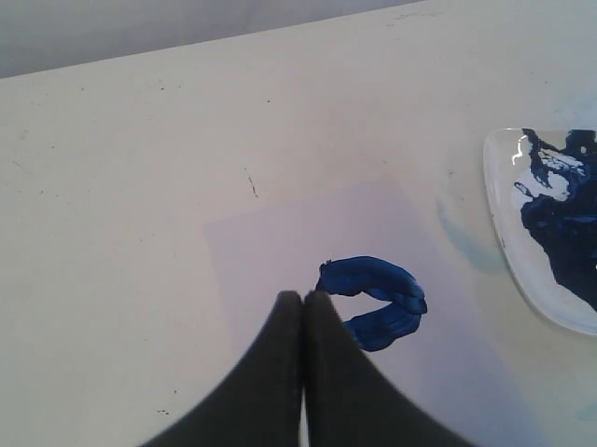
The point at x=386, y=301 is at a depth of 422 millimetres.
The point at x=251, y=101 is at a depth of 585 millimetres.
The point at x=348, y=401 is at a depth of 71 millimetres.
